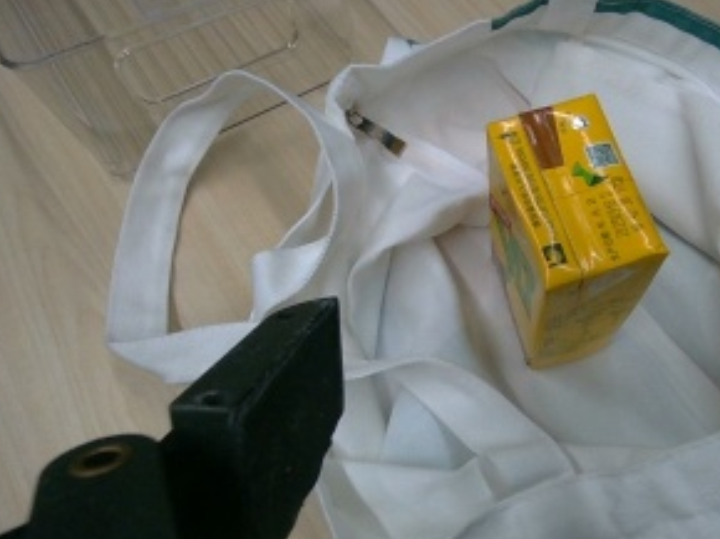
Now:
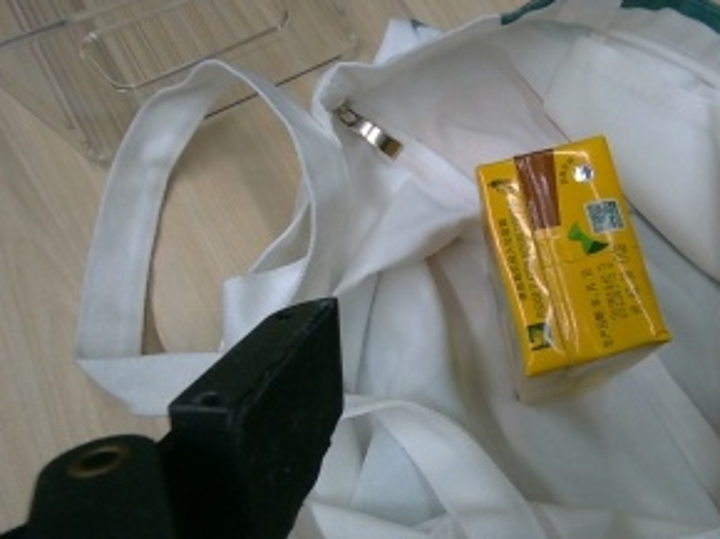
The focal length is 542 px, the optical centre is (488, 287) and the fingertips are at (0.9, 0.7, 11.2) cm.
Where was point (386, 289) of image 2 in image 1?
[399, 268]
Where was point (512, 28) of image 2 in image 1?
[499, 37]
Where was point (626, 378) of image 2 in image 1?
[626, 341]
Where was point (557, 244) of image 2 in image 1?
[563, 180]
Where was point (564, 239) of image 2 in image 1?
[569, 176]
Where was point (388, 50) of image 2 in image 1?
[392, 57]
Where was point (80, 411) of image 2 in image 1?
[107, 399]
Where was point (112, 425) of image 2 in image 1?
[141, 405]
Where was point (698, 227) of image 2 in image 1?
[680, 196]
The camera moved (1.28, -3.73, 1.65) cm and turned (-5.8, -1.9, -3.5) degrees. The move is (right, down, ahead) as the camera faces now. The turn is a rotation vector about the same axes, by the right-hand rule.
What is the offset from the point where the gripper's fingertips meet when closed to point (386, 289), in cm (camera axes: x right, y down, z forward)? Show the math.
Match in image 1: (399, 268)
Lens distortion: small
Corrected for the turn = (399, 268) rotated by (5.8, 1.9, 3.5) degrees = (420, 208)
Shift in y = 208 − 289 = -81 px
Pixels from centre = 208 − 287 = -79 px
Depth = (focal length × move down − pixels from centre × move ahead) ÷ shift = (542 × (-3.73) − (-79) × 1.65) ÷ (-81) = (-2021.66 − (-130.35)) ÷ (-81) = -1891.31 ÷ (-81) = 23.3 cm
Right of the camera = (x − centre x) × depth ÷ focal length = (386 − 488) × 23.3 ÷ 542 = -4.4 cm
Down from the camera = (y − centre y) × depth ÷ focal length = (289 − 287) × 23.3 ÷ 542 = 0.1 cm
Offset = (right, down, depth) − fingertips = (-4.4, 0.1, 23.3) − (0.9, 0.7, 11.2) = (-5.3, -0.6, 12.1) cm
Between the fingers? no
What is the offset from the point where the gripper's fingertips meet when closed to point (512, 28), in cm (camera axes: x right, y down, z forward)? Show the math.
Match in image 1: (499, 37)
Lens distortion: small
Corrected for the turn = (499, 37) rotated by (5.8, 1.9, 3.5) degrees = (536, -32)
Shift in y = -32 − 28 = -60 px
Pixels from centre = -32 − 287 = -319 px
Depth = (focal length × move down − pixels from centre × move ahead) ÷ shift = (542 × (-3.73) − (-319) × 1.65) ÷ (-60) = (-2021.66 − (-526.35)) ÷ (-60) = -1495.31 ÷ (-60) = 24.9 cm
Right of the camera = (x − centre x) × depth ÷ focal length = (512 − 488) × 24.9 ÷ 542 = 1.1 cm
Down from the camera = (y − centre y) × depth ÷ focal length = (28 − 287) × 24.9 ÷ 542 = -11.9 cm
Offset = (right, down, depth) − fingertips = (1.1, -11.9, 24.9) − (0.9, 0.7, 11.2) = (0.2, -12.6, 13.7) cm
Between the fingers? no
